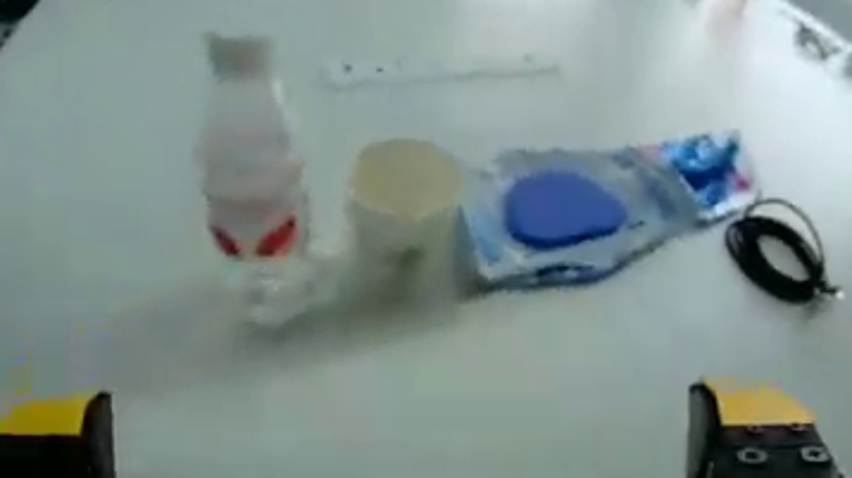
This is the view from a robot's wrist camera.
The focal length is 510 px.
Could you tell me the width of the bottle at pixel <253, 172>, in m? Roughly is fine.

0.05 m.

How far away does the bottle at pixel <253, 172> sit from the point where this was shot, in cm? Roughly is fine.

22 cm.

